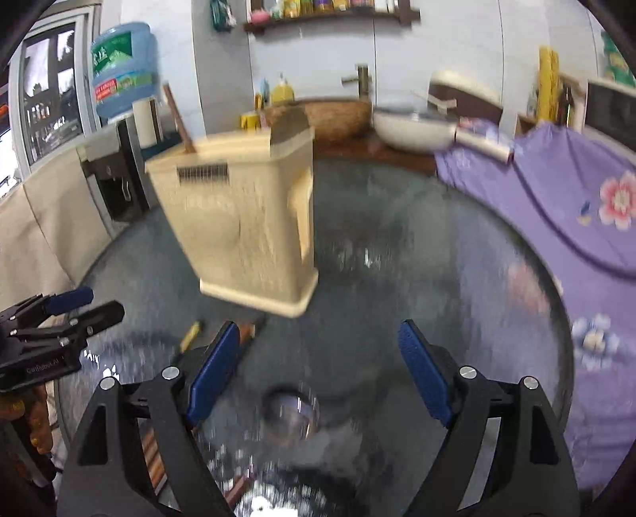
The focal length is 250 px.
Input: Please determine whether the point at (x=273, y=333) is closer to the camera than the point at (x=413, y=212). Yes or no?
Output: yes
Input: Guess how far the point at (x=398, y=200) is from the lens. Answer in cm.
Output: 41.6
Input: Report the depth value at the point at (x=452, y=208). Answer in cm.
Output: 39.1
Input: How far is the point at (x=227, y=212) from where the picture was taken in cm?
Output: 17.2
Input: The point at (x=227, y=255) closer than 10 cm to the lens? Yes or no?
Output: no
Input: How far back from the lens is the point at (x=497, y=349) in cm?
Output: 17.9
